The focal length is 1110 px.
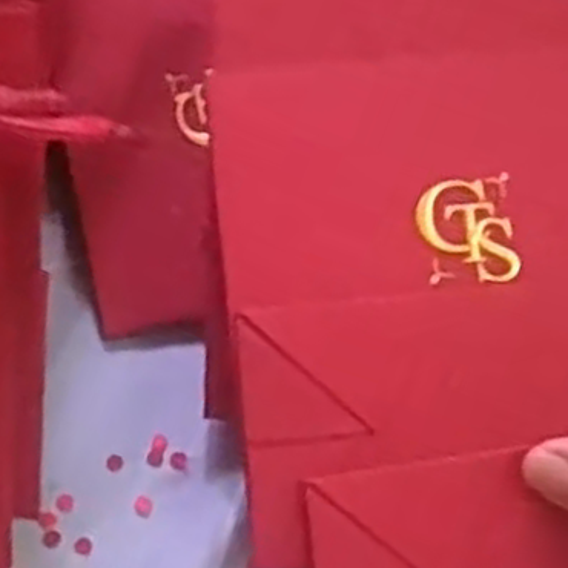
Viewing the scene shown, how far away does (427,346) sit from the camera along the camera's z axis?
302 millimetres

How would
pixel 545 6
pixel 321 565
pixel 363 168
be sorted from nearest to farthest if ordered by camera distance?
pixel 321 565
pixel 363 168
pixel 545 6

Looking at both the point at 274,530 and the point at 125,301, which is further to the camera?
the point at 125,301

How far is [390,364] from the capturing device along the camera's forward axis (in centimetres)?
29.9

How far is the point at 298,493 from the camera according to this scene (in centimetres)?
28.5

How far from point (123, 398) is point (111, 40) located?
11.7 centimetres

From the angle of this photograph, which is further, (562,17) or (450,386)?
(562,17)

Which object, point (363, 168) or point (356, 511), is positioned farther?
point (363, 168)

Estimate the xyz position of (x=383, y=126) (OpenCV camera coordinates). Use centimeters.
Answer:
(2.8, -4.4, 32.0)

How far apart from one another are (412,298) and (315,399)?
0.040 metres

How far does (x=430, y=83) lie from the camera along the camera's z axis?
0.330 m

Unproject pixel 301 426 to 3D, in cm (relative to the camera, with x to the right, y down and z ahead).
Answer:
(0.5, 3.7, 28.9)

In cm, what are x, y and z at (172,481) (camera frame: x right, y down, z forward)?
(-3.2, 5.7, 31.8)

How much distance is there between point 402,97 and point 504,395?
0.299ft

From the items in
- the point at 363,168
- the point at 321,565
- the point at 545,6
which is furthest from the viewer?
the point at 545,6

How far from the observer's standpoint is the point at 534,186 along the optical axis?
12.56 inches

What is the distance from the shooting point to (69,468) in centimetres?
31.8

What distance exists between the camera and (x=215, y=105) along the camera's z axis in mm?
315

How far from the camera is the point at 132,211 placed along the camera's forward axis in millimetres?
352

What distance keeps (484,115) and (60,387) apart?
0.148 m

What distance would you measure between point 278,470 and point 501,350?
0.228 ft

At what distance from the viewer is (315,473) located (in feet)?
0.939

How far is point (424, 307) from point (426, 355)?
14mm
